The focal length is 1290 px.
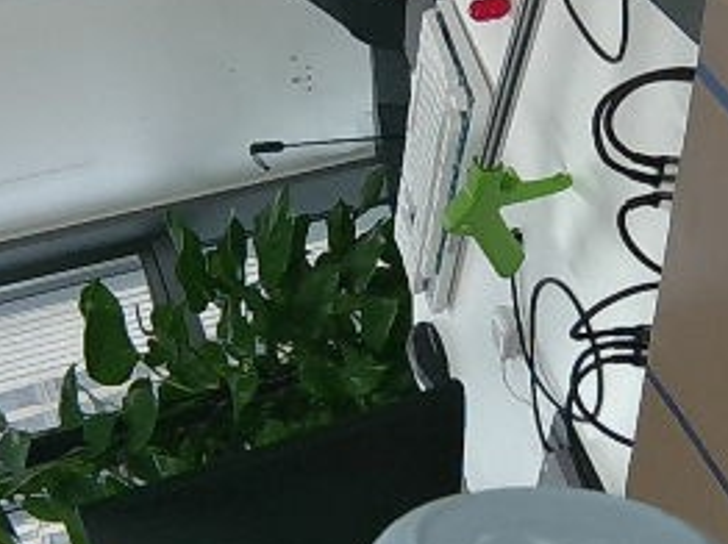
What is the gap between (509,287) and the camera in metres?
1.31

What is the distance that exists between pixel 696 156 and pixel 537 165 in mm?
454

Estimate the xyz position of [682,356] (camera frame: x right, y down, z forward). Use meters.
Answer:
(0.194, 0.052, 0.777)

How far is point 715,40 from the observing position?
643mm

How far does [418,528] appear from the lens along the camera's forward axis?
0.18 m

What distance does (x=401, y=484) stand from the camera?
112.0cm

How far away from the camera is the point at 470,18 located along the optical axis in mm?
1131

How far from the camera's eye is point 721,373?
0.73 meters

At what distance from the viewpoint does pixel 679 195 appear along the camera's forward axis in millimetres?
725

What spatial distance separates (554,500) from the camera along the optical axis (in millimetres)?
192

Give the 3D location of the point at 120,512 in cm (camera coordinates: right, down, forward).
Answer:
(-18.1, 18.0, 99.1)

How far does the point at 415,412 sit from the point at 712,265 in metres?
0.39

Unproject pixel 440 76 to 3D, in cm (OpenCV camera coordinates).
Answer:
(7.5, -19.3, 127.0)

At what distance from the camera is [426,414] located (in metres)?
1.06
